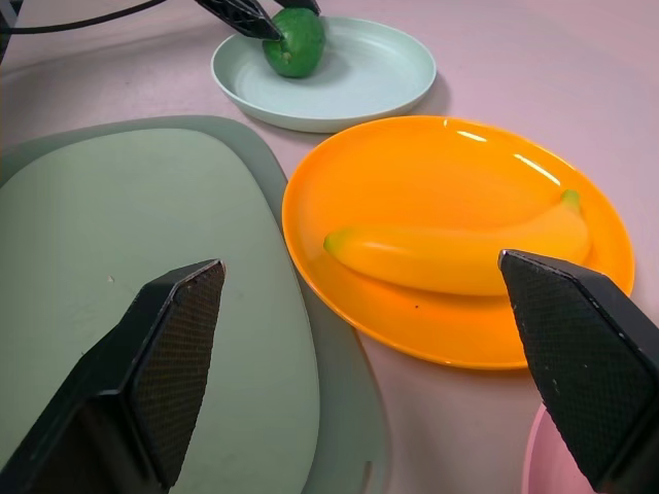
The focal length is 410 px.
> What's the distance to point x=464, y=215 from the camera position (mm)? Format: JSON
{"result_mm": 259}
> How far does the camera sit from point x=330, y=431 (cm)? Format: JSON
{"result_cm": 17.2}
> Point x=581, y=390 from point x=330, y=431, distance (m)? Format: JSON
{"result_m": 0.122}
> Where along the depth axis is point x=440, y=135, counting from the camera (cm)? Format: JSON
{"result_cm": 30.0}
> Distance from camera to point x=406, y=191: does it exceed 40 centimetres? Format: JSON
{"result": false}
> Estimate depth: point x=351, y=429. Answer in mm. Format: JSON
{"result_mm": 173}
